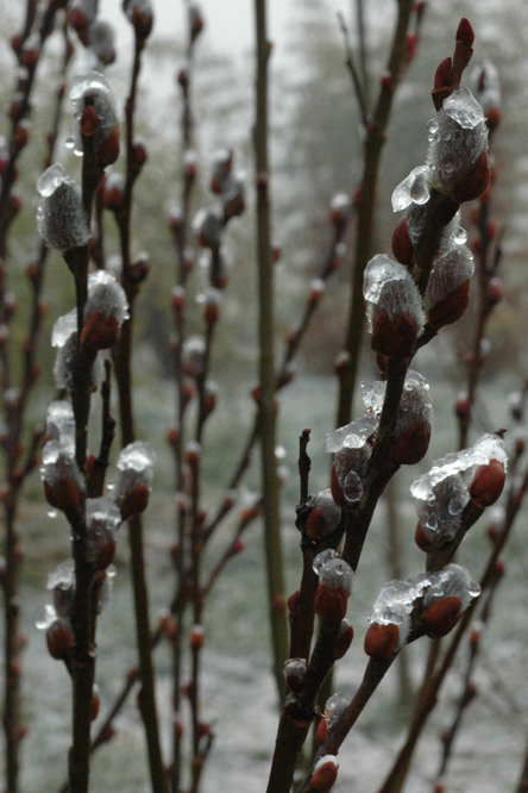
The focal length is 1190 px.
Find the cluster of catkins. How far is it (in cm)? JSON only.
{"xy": [409, 443], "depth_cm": 17.6}
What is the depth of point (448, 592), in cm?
18.0
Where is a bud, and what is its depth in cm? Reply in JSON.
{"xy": [488, 484], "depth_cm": 17.9}
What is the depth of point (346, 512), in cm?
17.6
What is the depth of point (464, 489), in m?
0.186
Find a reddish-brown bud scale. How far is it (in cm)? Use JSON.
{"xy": [473, 181], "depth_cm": 16.7}
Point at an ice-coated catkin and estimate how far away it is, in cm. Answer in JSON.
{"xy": [61, 211], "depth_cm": 19.3}
